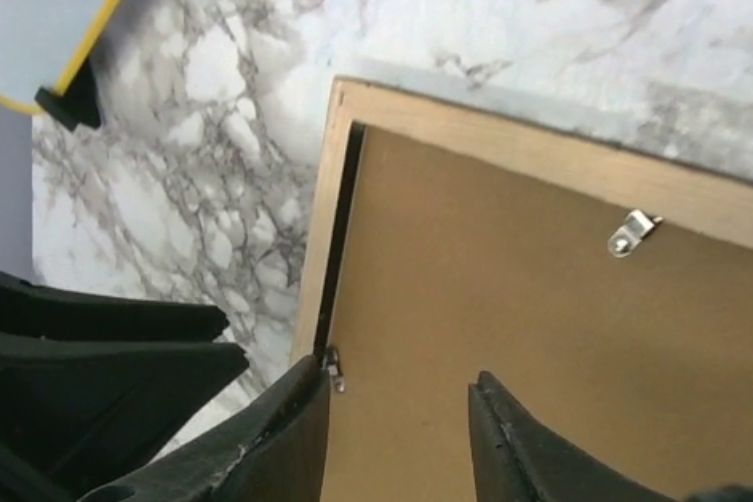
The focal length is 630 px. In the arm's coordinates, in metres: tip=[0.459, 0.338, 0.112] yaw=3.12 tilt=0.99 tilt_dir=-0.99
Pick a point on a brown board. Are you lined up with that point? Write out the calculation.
Brown board: at (697, 360)
Spot straight below the gripper: (564, 338)
Gap right in the image ≈ 0.043 m
Gap up in the image ≈ -0.003 m
Image right, in the arm's axes = (cos(yaw), sin(yaw)) = (cos(3.12), sin(3.12)) = (-1.000, 0.022)
Image up, in the arm's axes = (-sin(yaw), cos(yaw)) = (-0.022, -1.000)
Move = gap right × image right + gap up × image up = 0.043 × (-1.000, 0.022) + (-0.003) × (-0.022, -1.000) = (-0.043, 0.004) m
New position = tip + move = (0.459, 0.338) + (-0.043, 0.004) = (0.416, 0.342) m
Distance to move = √((-0.043)² + 0.004²) = 0.043 m
Lined up (within 0.02 m)? 0.043 ≥ 0.02, so no
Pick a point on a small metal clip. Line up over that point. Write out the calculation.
Small metal clip: at (637, 226)
Spot straight below the gripper: (564, 338)
Gap right in the image ≈ 0.025 m
Gap up in the image ≈ 0.037 m
Image right, in the arm's axes = (cos(yaw), sin(yaw)) = (cos(3.12), sin(3.12)) = (-1.000, 0.022)
Image up, in the arm's axes = (-sin(yaw), cos(yaw)) = (-0.022, -1.000)
Move = gap right × image right + gap up × image up = 0.025 × (-1.000, 0.022) + 0.037 × (-0.022, -1.000) = (-0.026, -0.036) m
New position = tip + move = (0.459, 0.338) + (-0.026, -0.036) = (0.433, 0.302) m
Distance to move = √((-0.026)² + (-0.036)²) = 0.044 m
Lined up to begin with (within 0.02 m)? 0.044 ≥ 0.02, so no
